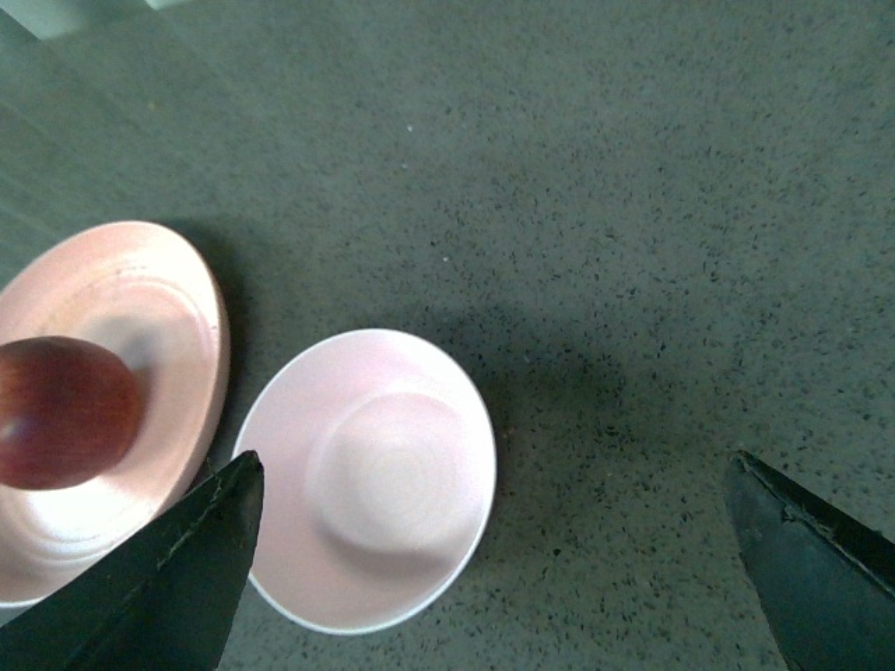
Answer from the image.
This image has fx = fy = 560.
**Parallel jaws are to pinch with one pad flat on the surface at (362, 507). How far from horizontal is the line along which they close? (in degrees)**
86

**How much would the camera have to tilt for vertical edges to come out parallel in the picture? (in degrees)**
59

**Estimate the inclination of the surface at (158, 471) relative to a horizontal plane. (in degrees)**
4

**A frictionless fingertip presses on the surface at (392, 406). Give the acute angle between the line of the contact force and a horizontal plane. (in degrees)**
67

